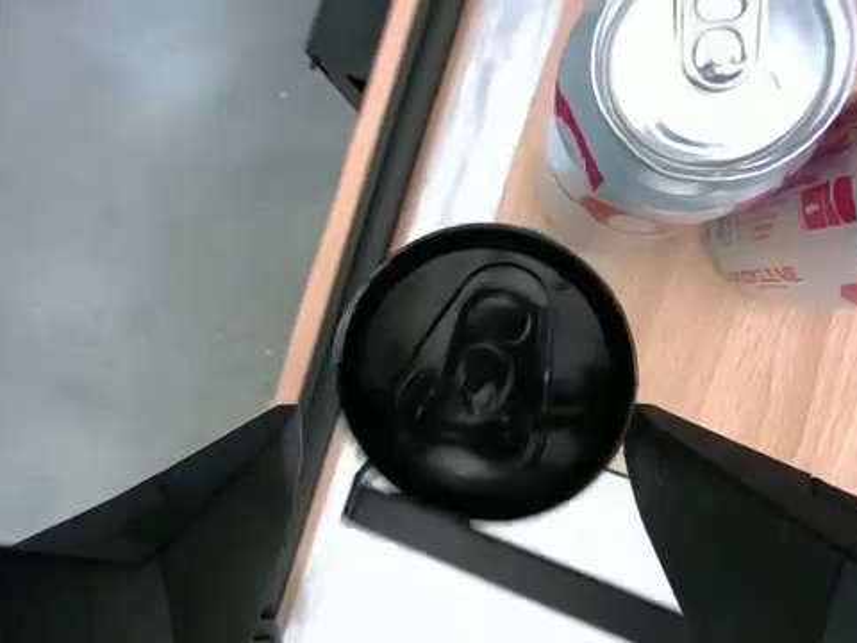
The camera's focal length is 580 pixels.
1. From the wrist camera's point of view, how high or low is the silver can at 704,99 relative to the gripper's aim?
6 cm up.
2. Still short of the silver can at 704,99 after the jaws advance 2 cm straight ahead? Reply YES or NO.
YES.
3. how far is the silver can at 704,99 off the gripper centerline, left or right?
5 cm to the right.
